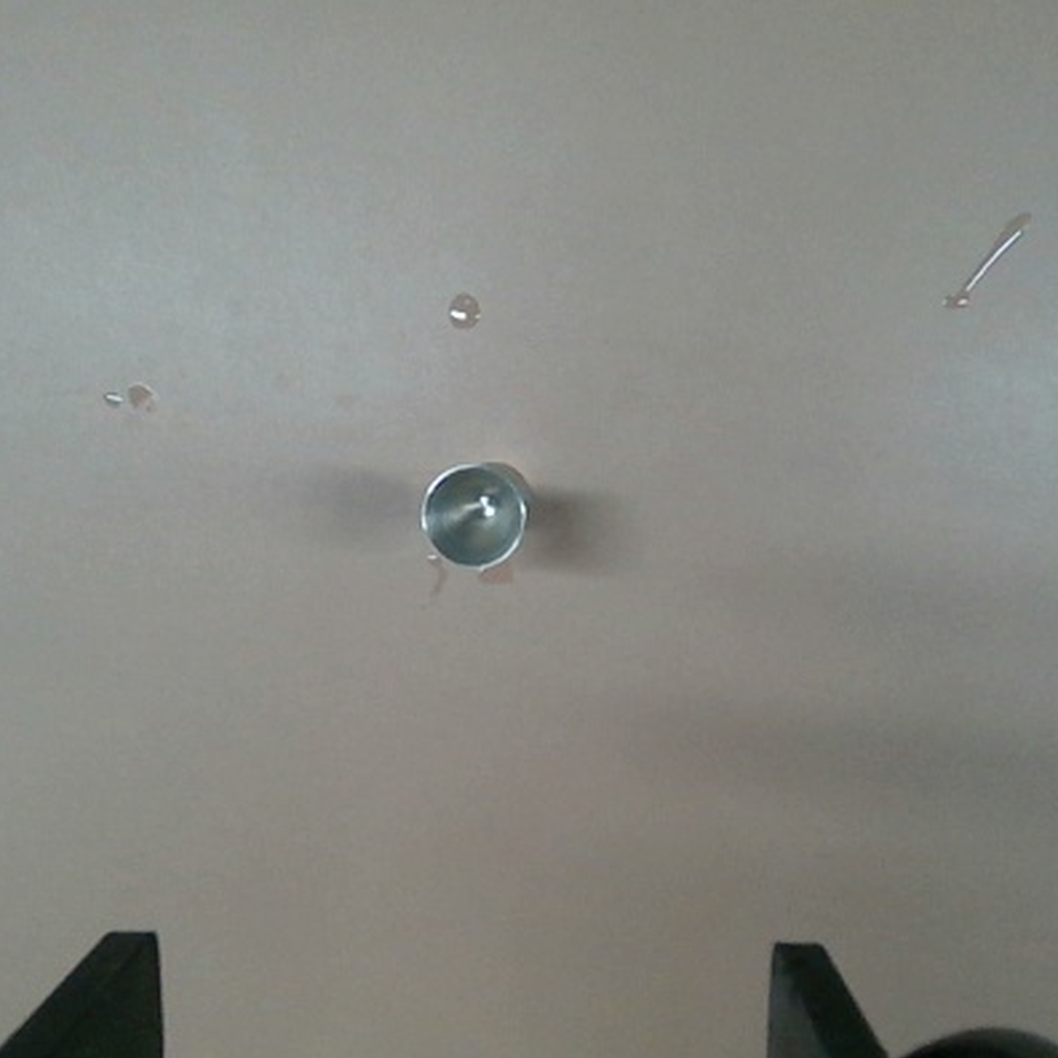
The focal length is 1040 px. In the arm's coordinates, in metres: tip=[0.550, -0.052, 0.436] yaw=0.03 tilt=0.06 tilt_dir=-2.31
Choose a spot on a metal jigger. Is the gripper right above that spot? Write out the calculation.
Metal jigger: pixel (474, 508)
Spot straight below the gripper: (545, 609)
Gap right in the picture: about -0.039 m
Gap up in the picture: about 0.059 m
Picture right, in the arm's axes = (cos(yaw), sin(yaw)) = (cos(0.03), sin(0.03)) = (1.000, 0.030)
Picture up, in the arm's axes = (-sin(yaw), cos(yaw)) = (-0.030, 1.000)
Move = gap right * picture right + gap up * picture up = -0.039 * (1.000, 0.030) + 0.059 * (-0.030, 1.000) = (-0.041, 0.058) m
Goal = tip + move = (0.550, -0.052) + (-0.041, 0.058) = (0.509, 0.006) m
Distance to move = sqrt((-0.041)^2 + 0.058^2) = 0.071 m
Lined up (within 0.02 m)? 0.071 >= 0.02, so no
